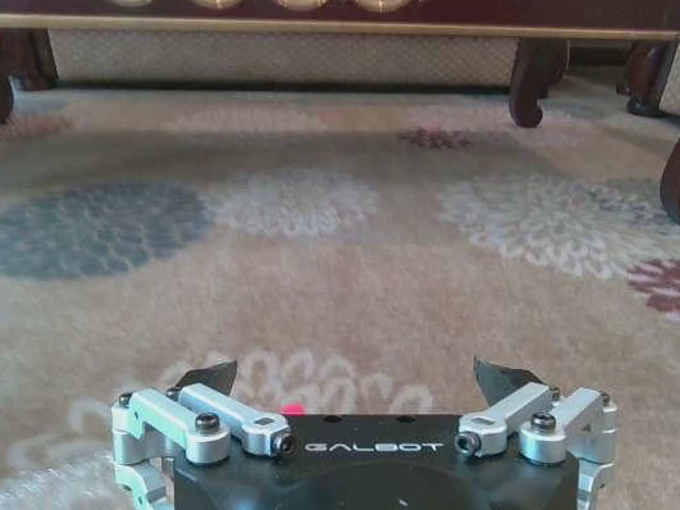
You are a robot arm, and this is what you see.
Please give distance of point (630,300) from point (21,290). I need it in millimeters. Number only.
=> 807
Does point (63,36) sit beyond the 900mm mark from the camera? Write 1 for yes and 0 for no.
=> 1
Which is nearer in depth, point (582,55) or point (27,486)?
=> point (27,486)
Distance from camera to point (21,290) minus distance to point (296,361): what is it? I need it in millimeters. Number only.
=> 102
